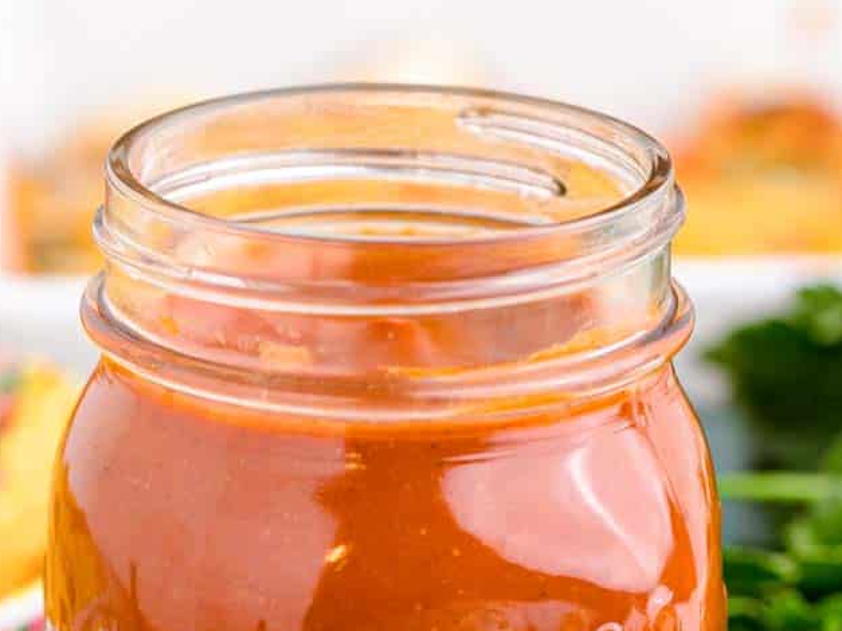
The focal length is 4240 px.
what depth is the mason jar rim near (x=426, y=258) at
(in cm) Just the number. 49.4
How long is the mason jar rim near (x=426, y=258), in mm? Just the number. 70
